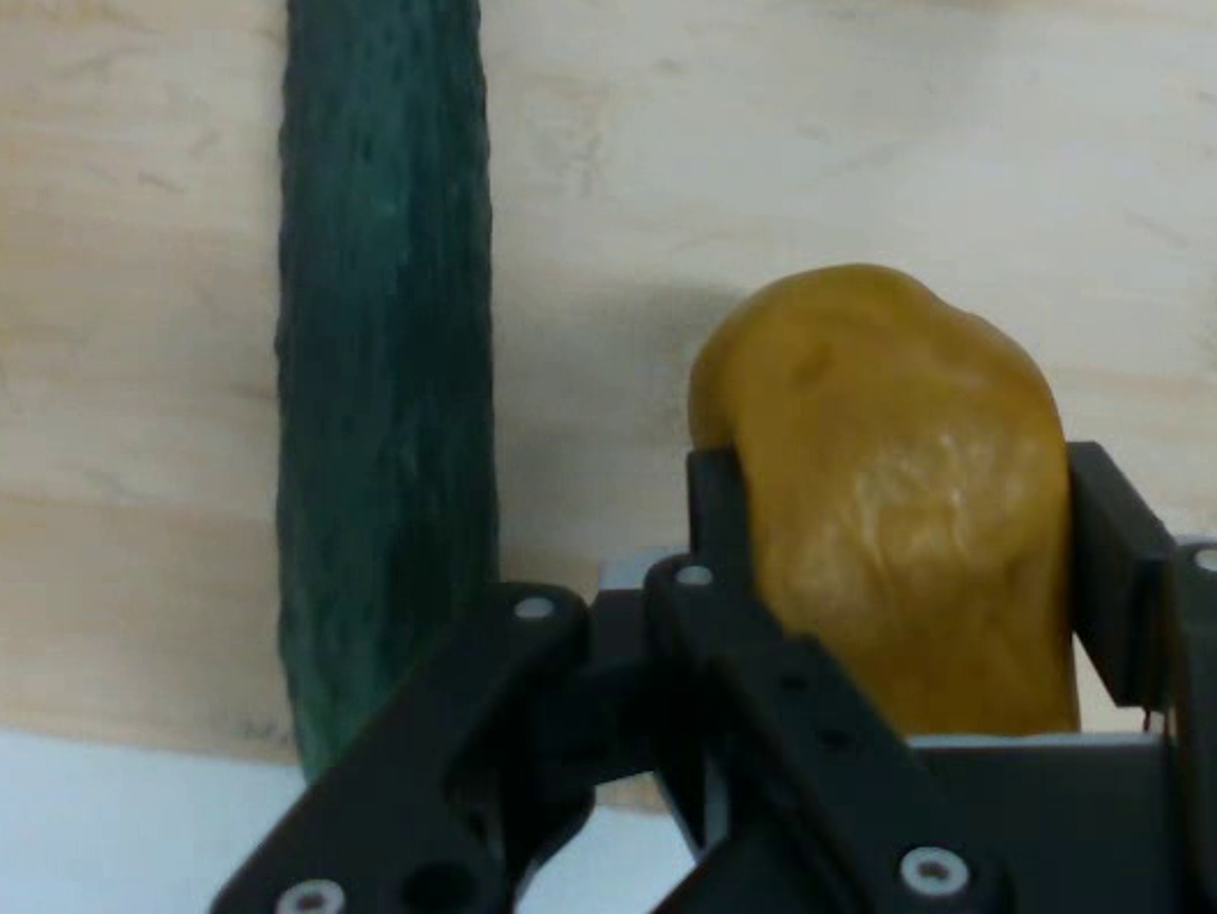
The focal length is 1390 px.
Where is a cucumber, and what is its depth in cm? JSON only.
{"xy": [387, 493], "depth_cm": 23.9}
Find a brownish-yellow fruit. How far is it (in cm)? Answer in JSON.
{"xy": [893, 431], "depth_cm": 17.3}
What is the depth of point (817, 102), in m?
0.29
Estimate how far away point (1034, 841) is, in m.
0.11
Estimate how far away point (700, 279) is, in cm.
28.1
